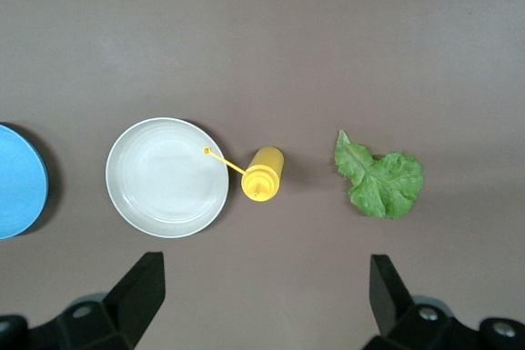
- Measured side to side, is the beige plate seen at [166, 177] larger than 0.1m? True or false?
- True
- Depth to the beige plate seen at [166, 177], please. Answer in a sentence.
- In this image, the depth of the beige plate seen at [166, 177] is roughly 0.58m.
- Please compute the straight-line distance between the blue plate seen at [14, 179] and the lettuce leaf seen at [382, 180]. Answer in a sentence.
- Measured in 3D, the distance from the blue plate seen at [14, 179] to the lettuce leaf seen at [382, 180] is 0.60m.
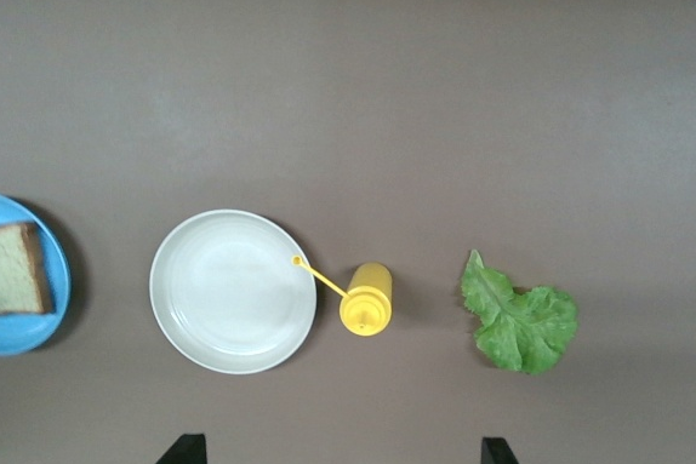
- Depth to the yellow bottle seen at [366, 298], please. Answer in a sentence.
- In this image, the depth of the yellow bottle seen at [366, 298] is roughly 0.42m.
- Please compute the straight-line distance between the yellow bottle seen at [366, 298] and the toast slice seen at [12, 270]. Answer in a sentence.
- Measured in 3D, the distance from the yellow bottle seen at [366, 298] to the toast slice seen at [12, 270] is 0.44m.
